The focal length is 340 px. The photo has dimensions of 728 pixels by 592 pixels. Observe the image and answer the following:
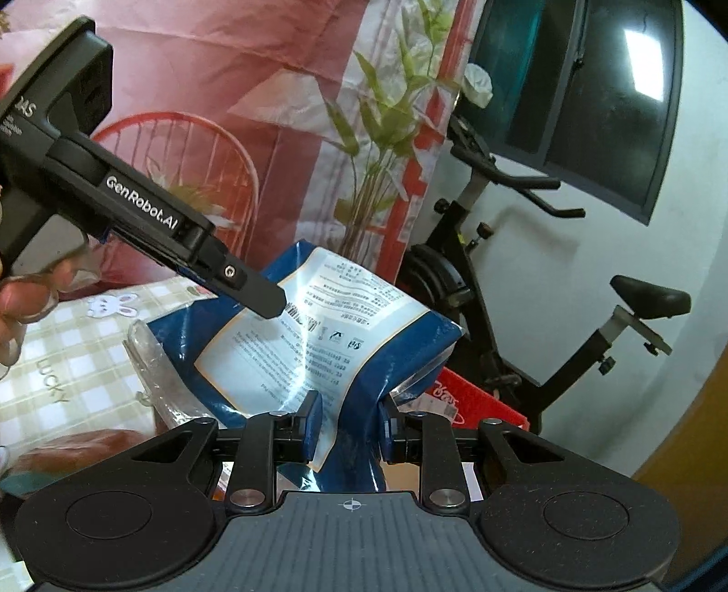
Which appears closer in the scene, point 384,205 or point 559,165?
point 384,205

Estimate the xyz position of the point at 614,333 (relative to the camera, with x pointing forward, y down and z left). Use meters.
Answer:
(0.667, 0.038, -0.673)

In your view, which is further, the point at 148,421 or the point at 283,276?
the point at 148,421

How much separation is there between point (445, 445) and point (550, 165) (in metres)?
1.407

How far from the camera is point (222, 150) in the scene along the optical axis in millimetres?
546

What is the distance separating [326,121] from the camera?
0.638 meters

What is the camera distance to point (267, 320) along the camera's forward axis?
0.163m

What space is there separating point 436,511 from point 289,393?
10.4cm

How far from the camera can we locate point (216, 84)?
0.460m

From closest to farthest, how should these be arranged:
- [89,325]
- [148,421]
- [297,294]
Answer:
[297,294] → [148,421] → [89,325]

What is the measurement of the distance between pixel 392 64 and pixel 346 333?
2.541 ft

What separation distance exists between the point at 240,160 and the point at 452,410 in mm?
566

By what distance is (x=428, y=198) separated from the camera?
1097mm

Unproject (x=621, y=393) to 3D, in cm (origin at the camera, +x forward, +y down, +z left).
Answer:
(85.0, 25.4, -92.2)

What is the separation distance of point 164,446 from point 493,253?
1.283 meters

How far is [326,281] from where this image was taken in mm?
186

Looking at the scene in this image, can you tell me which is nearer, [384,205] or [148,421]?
[148,421]

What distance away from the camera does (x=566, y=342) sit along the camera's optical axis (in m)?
0.998

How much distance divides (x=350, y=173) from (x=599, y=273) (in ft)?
2.829

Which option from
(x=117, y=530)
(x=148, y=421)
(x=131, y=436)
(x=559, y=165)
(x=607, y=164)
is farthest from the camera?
(x=559, y=165)

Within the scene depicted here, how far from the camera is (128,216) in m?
0.093

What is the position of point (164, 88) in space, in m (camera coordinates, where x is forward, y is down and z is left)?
(0.408, -0.384, 0.309)

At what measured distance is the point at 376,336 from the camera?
155 millimetres
